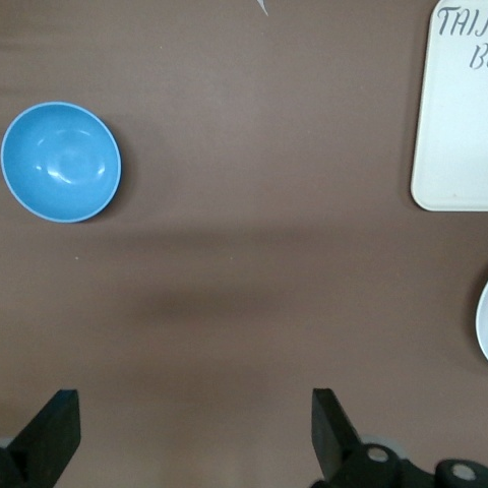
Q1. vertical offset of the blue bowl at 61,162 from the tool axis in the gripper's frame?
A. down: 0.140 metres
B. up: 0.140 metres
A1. B. up: 0.140 metres

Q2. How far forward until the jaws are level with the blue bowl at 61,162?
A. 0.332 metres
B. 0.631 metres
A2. A. 0.332 metres

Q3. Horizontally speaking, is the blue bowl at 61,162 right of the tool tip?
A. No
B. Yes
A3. A. No

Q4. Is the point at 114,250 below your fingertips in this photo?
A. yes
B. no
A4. B. no

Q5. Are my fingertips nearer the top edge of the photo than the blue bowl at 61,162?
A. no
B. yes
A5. A. no

